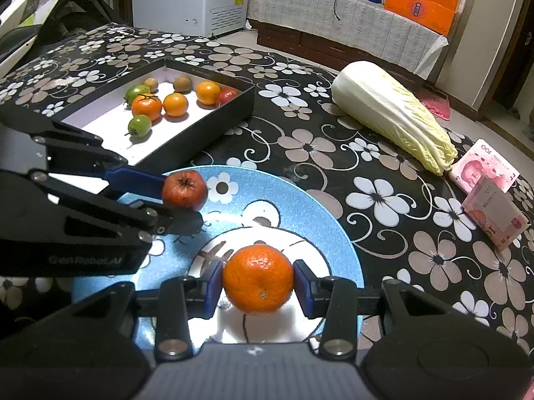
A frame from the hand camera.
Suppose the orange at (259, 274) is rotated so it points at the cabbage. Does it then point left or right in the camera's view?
right
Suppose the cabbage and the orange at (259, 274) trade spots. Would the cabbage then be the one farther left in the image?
yes
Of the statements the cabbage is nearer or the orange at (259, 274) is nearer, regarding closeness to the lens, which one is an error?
the cabbage is nearer
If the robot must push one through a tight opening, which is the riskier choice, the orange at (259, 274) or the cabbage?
the cabbage
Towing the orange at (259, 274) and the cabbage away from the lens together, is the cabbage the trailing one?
no
